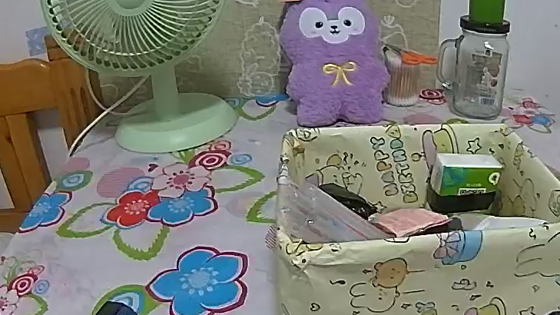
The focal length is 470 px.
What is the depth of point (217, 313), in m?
0.339
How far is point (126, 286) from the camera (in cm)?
35.9
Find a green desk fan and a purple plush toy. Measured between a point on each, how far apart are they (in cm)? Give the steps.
Green desk fan: at (139, 12), depth ≈ 45.3 cm
Purple plush toy: at (333, 54), depth ≈ 61.7 cm
Difference in the image plane ≈ 20.6 cm
Depth difference = 61.7 − 45.3 = 16.4 cm
Total distance = √(difference in the image plane² + depth difference²) = √(20.6² + 16.4²) = 26.3 cm
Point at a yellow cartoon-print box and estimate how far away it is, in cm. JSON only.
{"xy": [431, 281], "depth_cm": 27.3}
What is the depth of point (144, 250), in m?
0.403
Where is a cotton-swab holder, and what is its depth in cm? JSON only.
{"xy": [401, 81], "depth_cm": 68.7}
